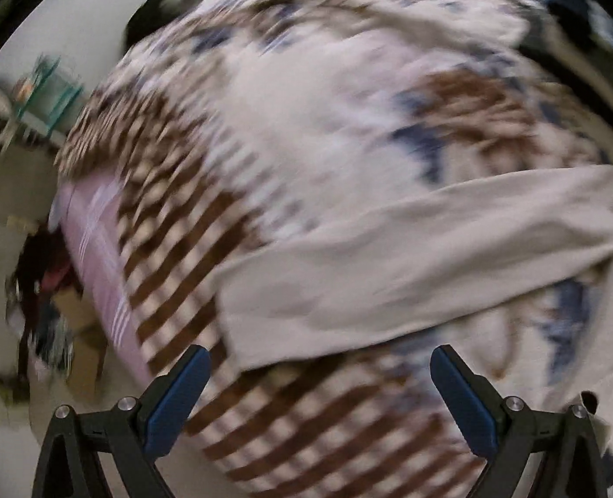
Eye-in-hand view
(1) Of the surface at (259,239) and the surface at (431,226), which one is farther from the camera?
Solution: Comparing how far the surface at (431,226) and the surface at (259,239) are from the camera, the farther is the surface at (259,239).
(2) Give me the depth of the surface at (392,289).
Solution: The estimated depth of the surface at (392,289) from the camera is 16.9 centimetres.
(3) How far do you reckon the surface at (431,226) is from the surface at (392,289)?
Solution: Measured in 3D, the distance from the surface at (431,226) to the surface at (392,289) is 5.4 centimetres.
(4) How do the surface at (193,67) and the surface at (340,175) compare, which is closer to the camera?
Solution: In this photo, of the surface at (193,67) and the surface at (340,175), the one closer to the camera is the surface at (340,175).
(5) Work out how far the surface at (173,322) is from the camera's viewpoint.
Solution: The scene depth at the surface at (173,322) is 20.2 centimetres.
